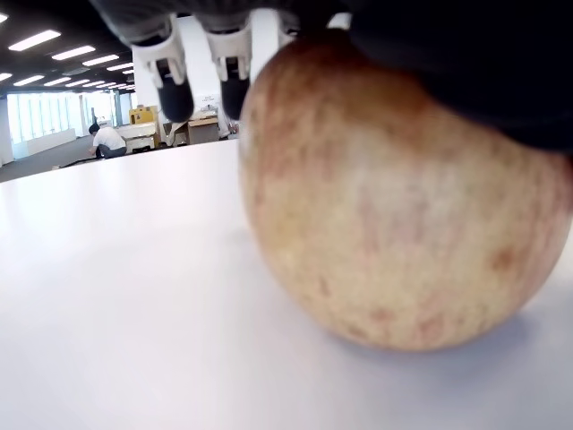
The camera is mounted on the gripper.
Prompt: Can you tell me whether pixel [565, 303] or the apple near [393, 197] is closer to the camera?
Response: The apple near [393, 197].

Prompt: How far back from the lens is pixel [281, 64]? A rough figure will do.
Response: Around 60mm.

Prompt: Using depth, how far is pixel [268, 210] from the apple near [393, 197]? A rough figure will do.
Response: Around 22mm.

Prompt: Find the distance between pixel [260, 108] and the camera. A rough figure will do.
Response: Around 62mm.

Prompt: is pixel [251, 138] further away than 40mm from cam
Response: Yes.

